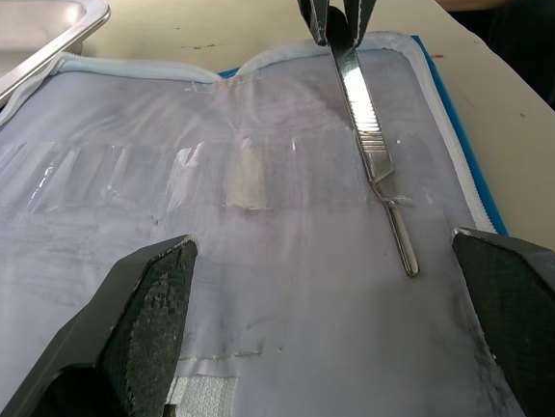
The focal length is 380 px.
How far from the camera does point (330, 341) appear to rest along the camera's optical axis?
0.088 metres

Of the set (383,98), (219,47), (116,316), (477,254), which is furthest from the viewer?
(219,47)

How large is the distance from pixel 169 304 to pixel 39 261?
0.057m

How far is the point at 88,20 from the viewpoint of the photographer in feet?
0.706

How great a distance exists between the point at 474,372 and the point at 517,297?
0.071ft

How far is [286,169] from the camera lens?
126mm

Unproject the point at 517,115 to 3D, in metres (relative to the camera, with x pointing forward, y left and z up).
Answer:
(0.134, -0.088, 0.034)

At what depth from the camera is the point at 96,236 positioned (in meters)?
0.116

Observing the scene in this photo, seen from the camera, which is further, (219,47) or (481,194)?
(219,47)

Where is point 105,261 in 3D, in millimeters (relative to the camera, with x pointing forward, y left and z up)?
(110, 49, -15)

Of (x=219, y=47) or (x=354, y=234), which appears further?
(x=219, y=47)

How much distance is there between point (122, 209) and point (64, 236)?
0.061 feet

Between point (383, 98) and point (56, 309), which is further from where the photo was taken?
point (383, 98)

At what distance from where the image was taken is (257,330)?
93 millimetres

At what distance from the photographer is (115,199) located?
0.125 meters

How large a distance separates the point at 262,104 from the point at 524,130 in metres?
0.097

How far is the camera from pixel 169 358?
0.076 meters

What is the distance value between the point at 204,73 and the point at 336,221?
0.355 feet

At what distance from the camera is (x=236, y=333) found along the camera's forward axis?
0.092 metres

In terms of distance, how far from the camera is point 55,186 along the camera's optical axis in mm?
132

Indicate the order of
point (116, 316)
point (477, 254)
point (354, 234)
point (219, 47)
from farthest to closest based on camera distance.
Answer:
1. point (219, 47)
2. point (354, 234)
3. point (477, 254)
4. point (116, 316)

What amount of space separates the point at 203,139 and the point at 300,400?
9.7cm

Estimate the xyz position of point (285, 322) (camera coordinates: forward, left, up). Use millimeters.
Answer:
(93, -2, -28)
